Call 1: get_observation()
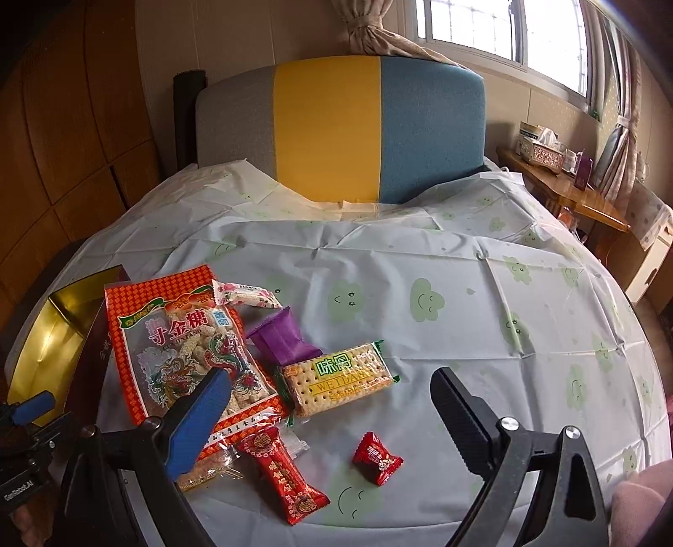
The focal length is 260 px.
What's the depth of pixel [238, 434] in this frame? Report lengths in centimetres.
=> about 17 cm
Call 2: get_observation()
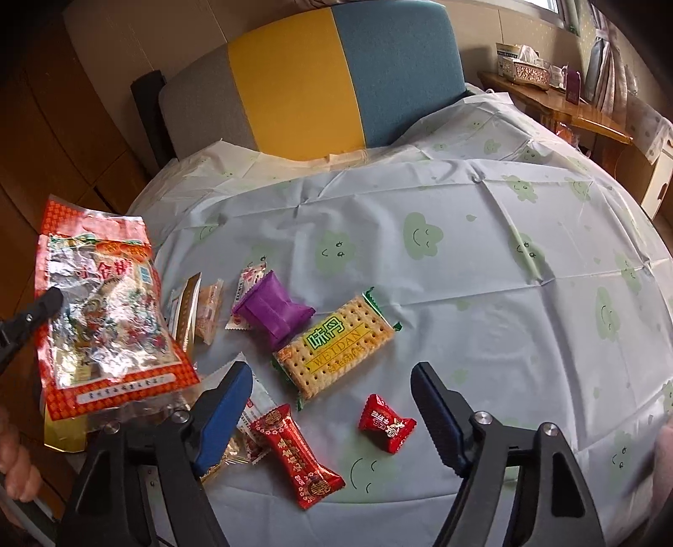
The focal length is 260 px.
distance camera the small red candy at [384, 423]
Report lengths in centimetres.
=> about 16 cm
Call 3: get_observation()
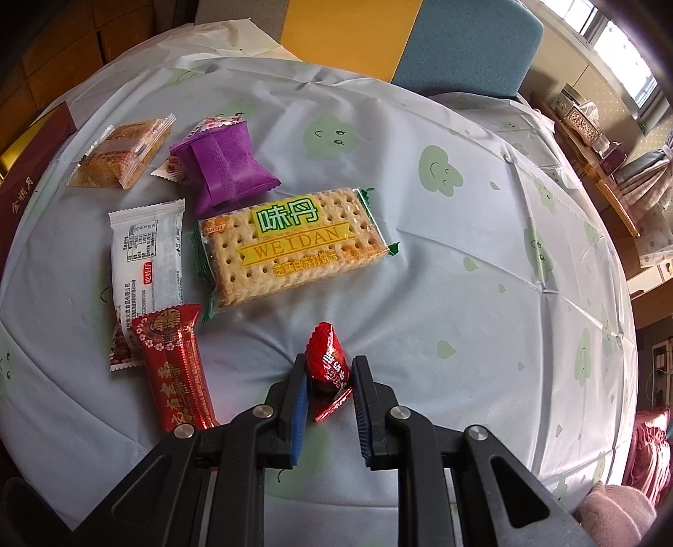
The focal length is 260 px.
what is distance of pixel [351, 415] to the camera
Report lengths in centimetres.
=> about 12 cm
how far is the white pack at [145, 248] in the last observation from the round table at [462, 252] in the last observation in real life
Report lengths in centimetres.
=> about 20 cm
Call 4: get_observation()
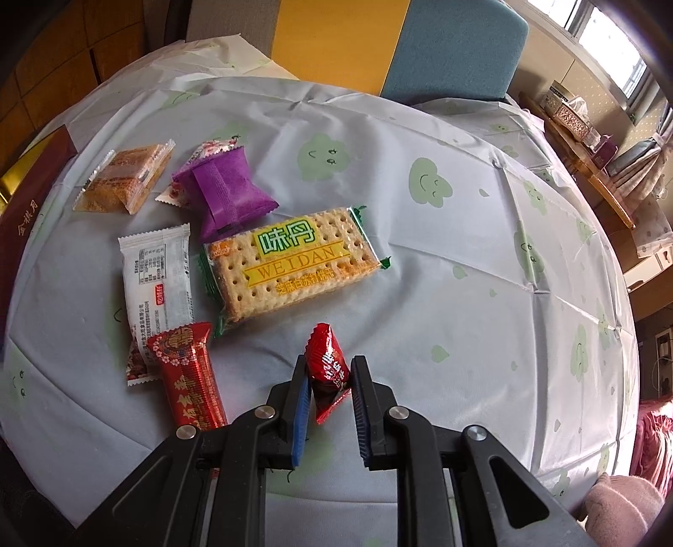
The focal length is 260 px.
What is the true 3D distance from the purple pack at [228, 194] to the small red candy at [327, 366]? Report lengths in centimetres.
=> about 11 cm
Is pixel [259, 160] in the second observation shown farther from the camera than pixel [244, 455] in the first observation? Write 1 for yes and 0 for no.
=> 1
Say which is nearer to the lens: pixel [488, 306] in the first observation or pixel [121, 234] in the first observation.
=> pixel [488, 306] in the first observation
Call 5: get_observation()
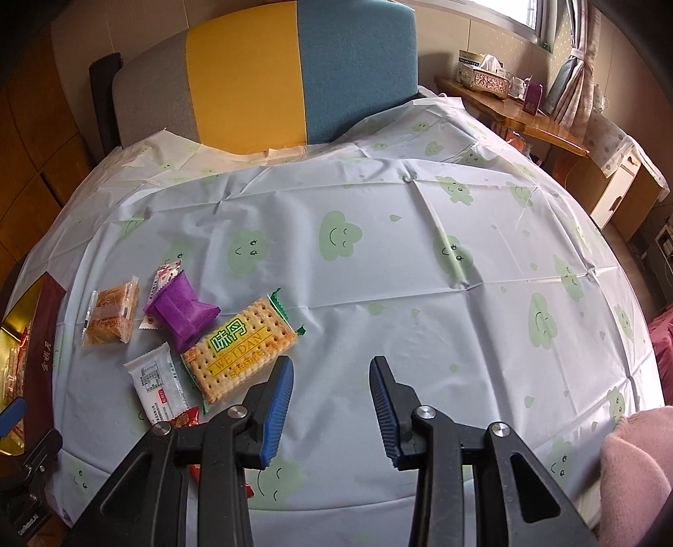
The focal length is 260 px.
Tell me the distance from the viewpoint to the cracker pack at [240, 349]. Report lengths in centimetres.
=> about 19 cm
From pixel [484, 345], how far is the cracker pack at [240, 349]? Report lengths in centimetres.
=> about 20 cm
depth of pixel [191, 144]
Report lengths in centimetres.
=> about 64 cm
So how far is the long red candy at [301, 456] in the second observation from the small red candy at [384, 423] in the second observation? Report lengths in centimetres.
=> about 6 cm
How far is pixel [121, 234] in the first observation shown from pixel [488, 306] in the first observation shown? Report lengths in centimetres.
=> about 78 cm
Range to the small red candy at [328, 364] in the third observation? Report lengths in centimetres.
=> about 11 cm
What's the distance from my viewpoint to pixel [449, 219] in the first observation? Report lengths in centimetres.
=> about 63 cm
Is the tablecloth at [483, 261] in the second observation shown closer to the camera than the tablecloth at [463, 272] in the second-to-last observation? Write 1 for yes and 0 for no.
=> 0
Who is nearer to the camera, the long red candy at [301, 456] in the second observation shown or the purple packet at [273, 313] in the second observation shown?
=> the long red candy
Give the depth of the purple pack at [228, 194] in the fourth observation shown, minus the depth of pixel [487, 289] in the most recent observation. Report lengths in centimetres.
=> -8 cm
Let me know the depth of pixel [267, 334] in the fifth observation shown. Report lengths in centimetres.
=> about 19 cm
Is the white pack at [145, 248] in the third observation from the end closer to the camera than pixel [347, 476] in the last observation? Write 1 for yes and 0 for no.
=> 1
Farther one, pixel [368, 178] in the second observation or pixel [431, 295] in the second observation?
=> pixel [368, 178] in the second observation
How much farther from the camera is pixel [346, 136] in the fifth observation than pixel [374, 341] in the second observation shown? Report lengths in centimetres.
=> 51 cm
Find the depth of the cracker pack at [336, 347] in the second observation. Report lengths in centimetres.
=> about 20 cm
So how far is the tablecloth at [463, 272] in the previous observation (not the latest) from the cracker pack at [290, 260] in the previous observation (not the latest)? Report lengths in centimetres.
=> about 13 cm
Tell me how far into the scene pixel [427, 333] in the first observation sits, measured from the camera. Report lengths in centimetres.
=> about 27 cm
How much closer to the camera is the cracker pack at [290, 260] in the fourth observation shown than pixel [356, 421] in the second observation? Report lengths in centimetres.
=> 4 cm
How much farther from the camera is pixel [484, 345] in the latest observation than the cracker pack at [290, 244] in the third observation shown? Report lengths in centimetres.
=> 7 cm
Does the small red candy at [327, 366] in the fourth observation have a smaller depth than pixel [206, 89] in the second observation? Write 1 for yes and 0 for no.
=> 1
